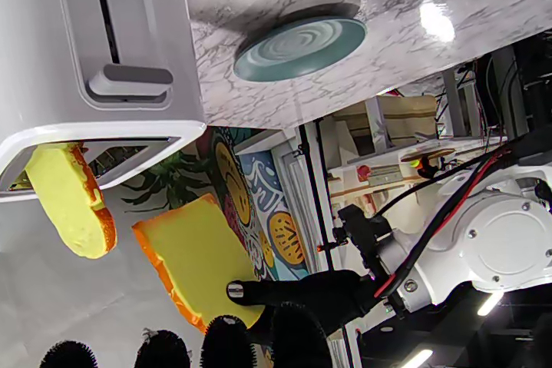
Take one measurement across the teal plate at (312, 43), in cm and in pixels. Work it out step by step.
Actual size: about 17.9 cm
Edge pixels: (234, 68), (365, 28)
Size in pixels = sqrt((365 - 234)^2 + (68 - 28)^2) = 137 px
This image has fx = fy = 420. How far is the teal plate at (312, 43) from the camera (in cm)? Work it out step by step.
Depth = focal length * actual size / size in pixels = 420 * 17.9 / 137 = 54.9 cm
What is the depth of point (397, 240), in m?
0.388
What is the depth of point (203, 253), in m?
0.386
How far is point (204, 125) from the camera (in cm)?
28.1
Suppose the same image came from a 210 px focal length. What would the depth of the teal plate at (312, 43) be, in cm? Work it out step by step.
Depth = focal length * actual size / size in pixels = 210 * 17.9 / 137 = 27.4 cm
